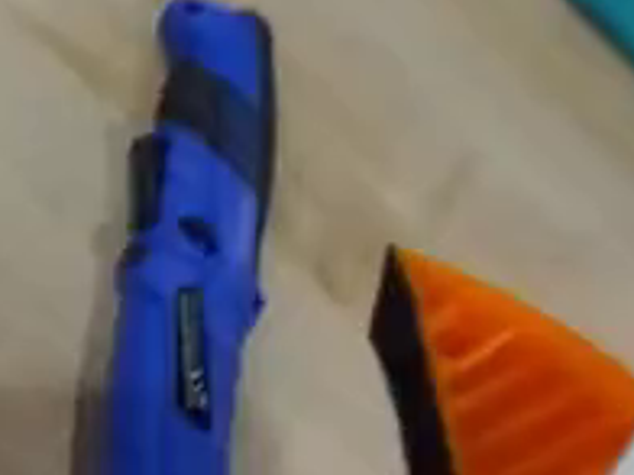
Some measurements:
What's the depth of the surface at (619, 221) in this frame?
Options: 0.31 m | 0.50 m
0.50 m

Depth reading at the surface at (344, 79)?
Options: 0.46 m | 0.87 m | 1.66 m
0.46 m

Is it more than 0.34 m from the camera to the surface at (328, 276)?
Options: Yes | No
Yes

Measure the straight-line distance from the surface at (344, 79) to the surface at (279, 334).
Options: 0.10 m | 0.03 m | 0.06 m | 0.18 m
0.10 m

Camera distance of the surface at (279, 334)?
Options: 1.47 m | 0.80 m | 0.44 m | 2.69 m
0.44 m

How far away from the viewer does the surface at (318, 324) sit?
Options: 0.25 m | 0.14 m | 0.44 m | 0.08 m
0.44 m

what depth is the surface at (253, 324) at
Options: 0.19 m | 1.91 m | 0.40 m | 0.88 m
0.40 m

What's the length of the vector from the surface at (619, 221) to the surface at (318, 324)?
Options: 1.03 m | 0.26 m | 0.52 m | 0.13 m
0.13 m

